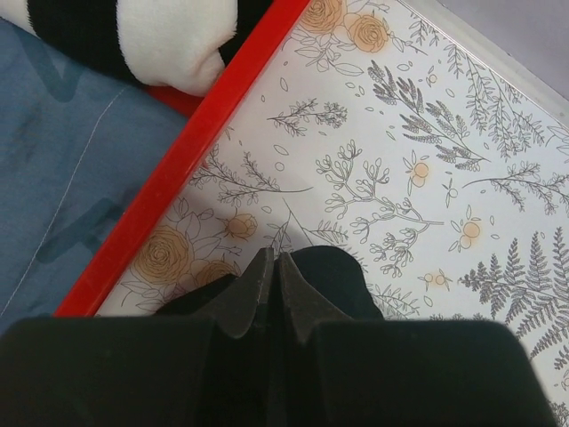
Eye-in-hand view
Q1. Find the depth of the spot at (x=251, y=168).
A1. 0.236 m

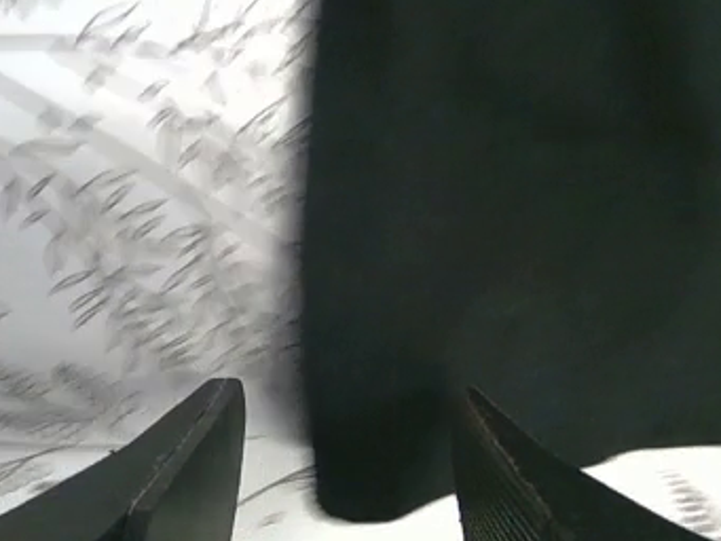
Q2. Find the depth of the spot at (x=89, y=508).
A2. 0.087 m

